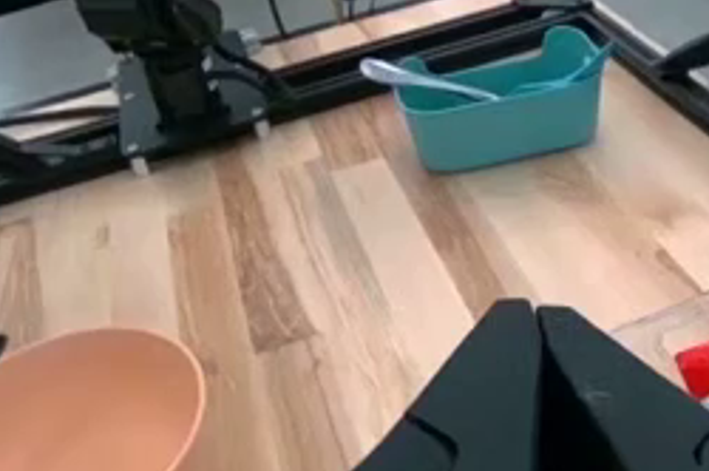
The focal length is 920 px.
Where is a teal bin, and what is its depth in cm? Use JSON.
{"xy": [472, 134], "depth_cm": 67.8}
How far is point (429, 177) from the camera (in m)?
0.70
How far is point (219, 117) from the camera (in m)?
0.79
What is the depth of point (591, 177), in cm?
66.8
